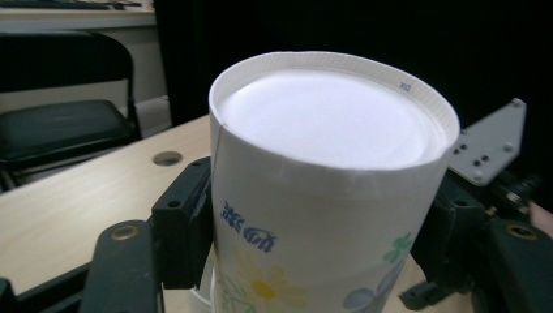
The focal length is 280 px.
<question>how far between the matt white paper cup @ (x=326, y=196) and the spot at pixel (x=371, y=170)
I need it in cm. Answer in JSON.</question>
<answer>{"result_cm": 0.9}</answer>
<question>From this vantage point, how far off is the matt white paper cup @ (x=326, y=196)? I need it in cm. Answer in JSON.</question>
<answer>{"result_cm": 5.1}</answer>
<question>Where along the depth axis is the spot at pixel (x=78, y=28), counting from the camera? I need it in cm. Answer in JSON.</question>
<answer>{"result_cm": 125.3}</answer>
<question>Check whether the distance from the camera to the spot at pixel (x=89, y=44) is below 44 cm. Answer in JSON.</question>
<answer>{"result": false}</answer>
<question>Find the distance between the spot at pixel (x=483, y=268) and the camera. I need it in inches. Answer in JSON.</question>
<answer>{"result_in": 2.5}</answer>
